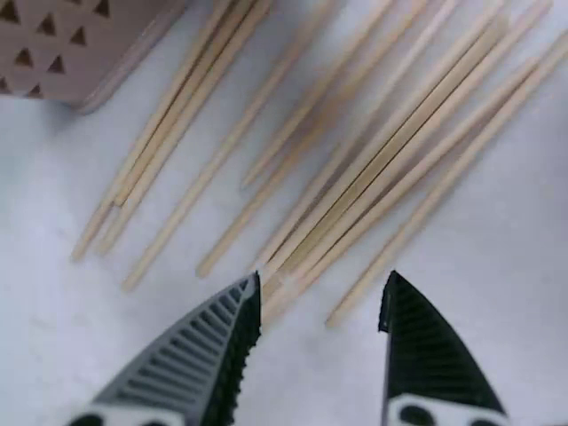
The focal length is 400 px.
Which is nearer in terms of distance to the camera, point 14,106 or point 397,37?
point 397,37

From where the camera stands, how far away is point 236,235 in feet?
0.599

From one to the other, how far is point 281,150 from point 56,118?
109 millimetres

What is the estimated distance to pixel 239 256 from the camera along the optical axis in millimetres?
185

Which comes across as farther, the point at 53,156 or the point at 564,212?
the point at 53,156

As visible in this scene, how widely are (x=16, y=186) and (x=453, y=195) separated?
0.205 meters

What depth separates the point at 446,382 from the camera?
0.277 feet

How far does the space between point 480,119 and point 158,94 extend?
0.131 m

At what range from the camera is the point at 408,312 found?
0.109 m

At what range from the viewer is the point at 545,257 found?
6.16 inches

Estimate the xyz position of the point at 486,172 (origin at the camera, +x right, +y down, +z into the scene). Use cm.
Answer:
(8.1, -1.4, 15.5)

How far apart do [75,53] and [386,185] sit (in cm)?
13.0

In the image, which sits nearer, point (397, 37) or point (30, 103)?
point (397, 37)

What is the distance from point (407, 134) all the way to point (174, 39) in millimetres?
104

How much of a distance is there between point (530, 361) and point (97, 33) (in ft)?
0.702

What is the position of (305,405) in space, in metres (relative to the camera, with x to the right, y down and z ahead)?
(0.015, 0.094, 0.193)

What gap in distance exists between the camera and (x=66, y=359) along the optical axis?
22.0 centimetres

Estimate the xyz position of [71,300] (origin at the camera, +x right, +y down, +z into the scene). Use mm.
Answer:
(-106, 48, 211)

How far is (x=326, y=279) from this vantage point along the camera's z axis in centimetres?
17.8

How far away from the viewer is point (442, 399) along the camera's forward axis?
0.080 meters

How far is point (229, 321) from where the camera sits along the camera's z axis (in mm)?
110
